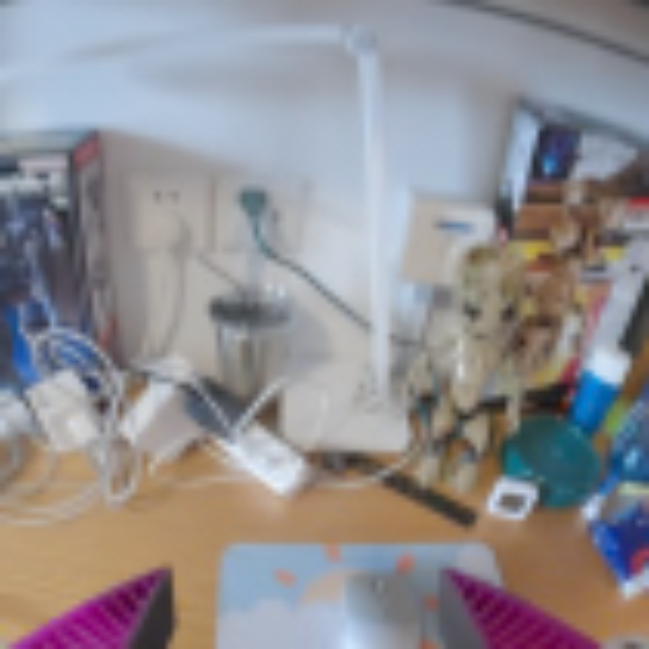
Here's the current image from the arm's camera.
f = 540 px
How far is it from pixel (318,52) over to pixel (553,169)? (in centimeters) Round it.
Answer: 25 centimeters.
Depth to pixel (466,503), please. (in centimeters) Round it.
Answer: 53 centimeters.
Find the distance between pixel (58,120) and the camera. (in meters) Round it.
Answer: 0.48 meters.
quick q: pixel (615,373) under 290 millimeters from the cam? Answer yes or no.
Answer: No.
